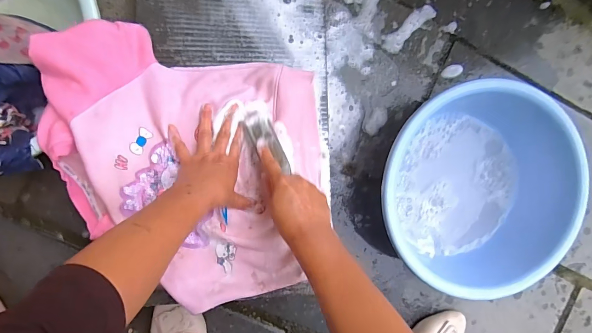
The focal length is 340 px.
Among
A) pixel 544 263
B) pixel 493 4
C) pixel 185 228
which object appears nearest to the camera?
pixel 185 228

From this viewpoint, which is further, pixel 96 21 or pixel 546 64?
pixel 546 64

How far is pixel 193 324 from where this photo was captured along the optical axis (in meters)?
0.569

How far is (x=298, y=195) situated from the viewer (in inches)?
17.56

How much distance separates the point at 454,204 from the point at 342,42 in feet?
1.224

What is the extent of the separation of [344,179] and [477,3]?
1.418ft

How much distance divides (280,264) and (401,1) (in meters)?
0.532

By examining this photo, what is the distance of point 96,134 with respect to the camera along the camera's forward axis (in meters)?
0.470

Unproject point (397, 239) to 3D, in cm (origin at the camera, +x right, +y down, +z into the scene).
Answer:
(16.2, 11.7, 54.5)

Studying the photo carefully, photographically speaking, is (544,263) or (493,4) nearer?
(544,263)

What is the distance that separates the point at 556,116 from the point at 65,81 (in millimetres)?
745

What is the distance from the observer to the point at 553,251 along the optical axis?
59.9cm

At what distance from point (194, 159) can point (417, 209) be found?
41.9cm

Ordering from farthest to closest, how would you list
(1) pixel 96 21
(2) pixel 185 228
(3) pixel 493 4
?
(3) pixel 493 4 → (1) pixel 96 21 → (2) pixel 185 228

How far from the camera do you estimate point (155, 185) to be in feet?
1.675

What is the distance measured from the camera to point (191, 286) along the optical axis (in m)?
0.479

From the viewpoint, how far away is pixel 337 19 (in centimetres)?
64.3

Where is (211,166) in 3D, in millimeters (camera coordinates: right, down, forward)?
(-120, 0, 483)

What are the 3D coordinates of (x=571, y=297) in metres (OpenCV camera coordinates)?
(0.586, 0.279, 0.734)

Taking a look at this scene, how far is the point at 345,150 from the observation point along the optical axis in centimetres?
64.3

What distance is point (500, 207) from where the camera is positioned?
682mm

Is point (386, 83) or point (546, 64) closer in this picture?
point (386, 83)

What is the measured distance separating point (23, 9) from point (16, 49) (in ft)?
0.396
